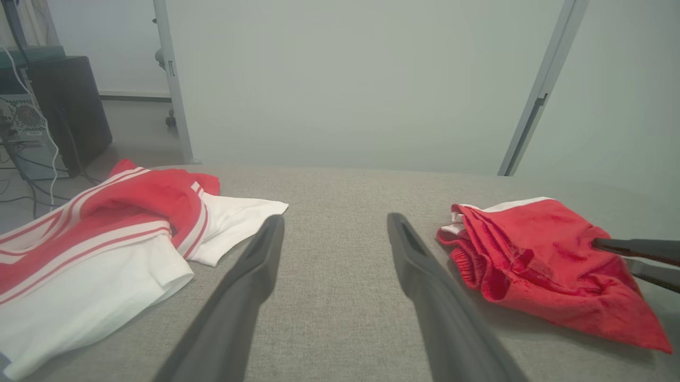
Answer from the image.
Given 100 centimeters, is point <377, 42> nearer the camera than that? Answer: yep
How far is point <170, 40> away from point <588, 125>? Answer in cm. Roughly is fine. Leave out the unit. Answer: 119
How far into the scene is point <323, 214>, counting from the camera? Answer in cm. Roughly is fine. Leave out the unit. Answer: 33
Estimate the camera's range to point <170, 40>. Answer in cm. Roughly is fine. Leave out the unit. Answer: 60
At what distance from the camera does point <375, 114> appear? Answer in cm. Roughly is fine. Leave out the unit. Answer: 72
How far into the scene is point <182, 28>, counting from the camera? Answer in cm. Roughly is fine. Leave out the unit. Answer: 59
